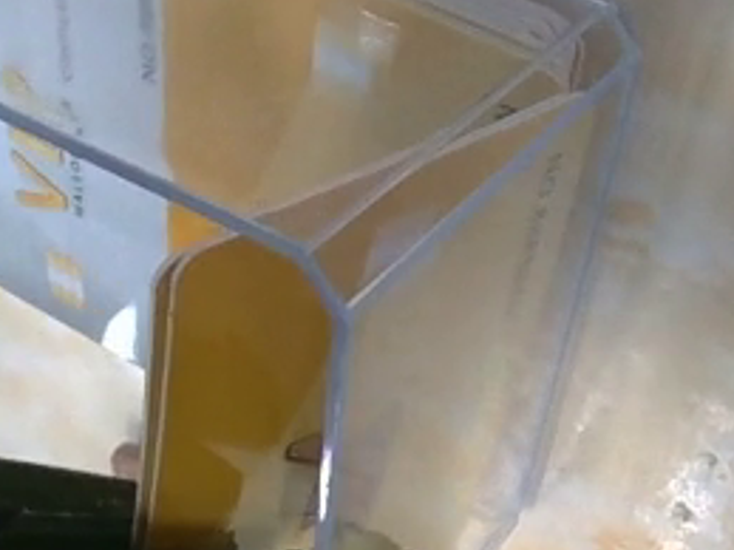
How far apart, point to point, are the surface at (x=692, y=21) and the surface at (x=517, y=239)?
1.2 inches
Which one's nearer, the surface at (x=80, y=267) or the surface at (x=517, y=239)?
the surface at (x=517, y=239)
What is the distance between the camera and the surface at (x=692, y=21)?
5.5 inches
The surface at (x=80, y=267) to the surface at (x=409, y=225), how far?
4.3 inches
Depth reading at the surface at (x=565, y=250)?
6.4 inches
Distance of the surface at (x=409, y=225) from the lens?
4.6 inches
Report the depth value at the surface at (x=661, y=216).
6.0 inches
Check: the surface at (x=21, y=171) nearer than 4 inches to camera?
nope
